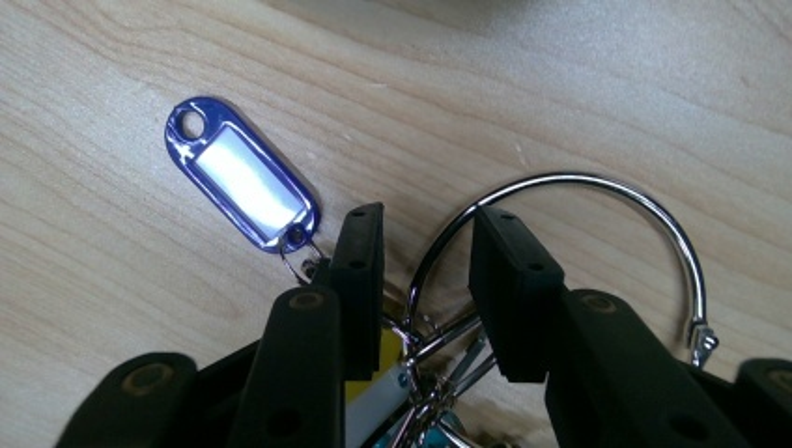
Question: how long is the blue tag at (x=243, y=176)
Roughly is fine. Answer in a sentence.
Answer: In real life, the blue tag at (x=243, y=176) is about 5 centimeters long.

Question: Does the width of the blue tag at (x=243, y=176) exceed 1 centimeter?
Answer: yes

Question: Estimate the distance from the camera to the blue tag at (x=243, y=176). Roughly is fine. Answer in a sentence.
Answer: Along the camera's viewing axis, the blue tag at (x=243, y=176) is 11 centimeters out.

